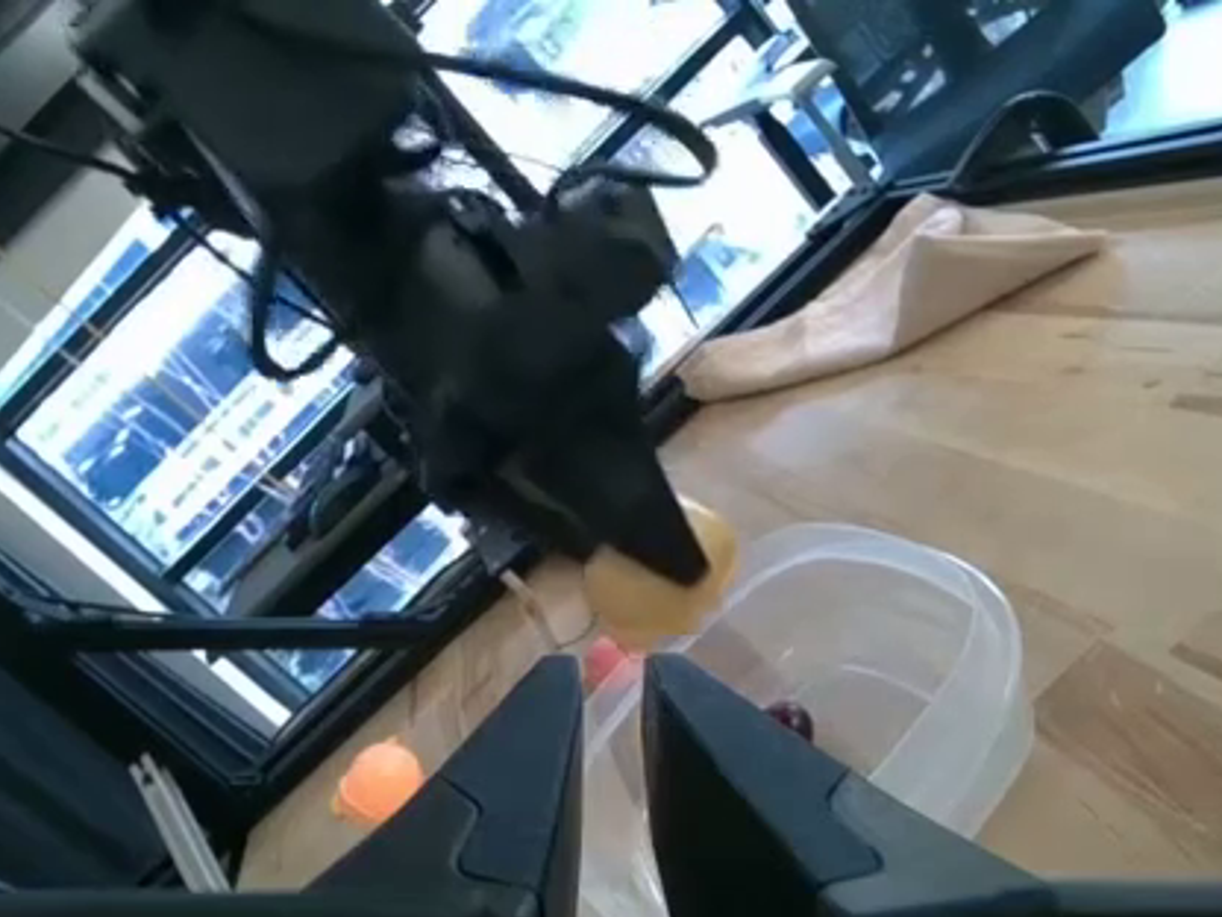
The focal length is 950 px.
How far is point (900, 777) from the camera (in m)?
0.280
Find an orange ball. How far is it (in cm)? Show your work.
Location: (383, 780)
Endpoints: (344, 816), (410, 749)
Span in pixels = sqrt((410 - 344)^2 + (816 - 749)^2) = 94 px
Physical span: about 5.8 cm
Depth = focal length * physical span / span in pixels = 950 * 5.8 / 94 = 58.6 cm
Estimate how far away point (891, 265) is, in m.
0.633
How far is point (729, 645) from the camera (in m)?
0.414
